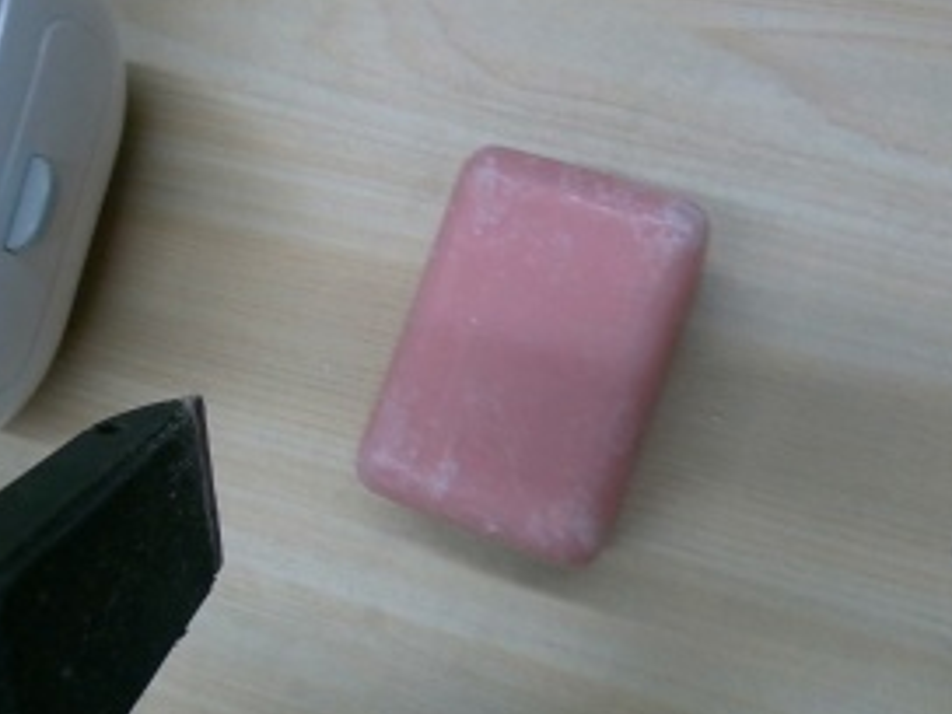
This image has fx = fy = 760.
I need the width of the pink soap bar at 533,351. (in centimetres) ~5 cm
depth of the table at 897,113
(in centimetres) ~17 cm
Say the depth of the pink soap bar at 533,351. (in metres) ~0.15 m
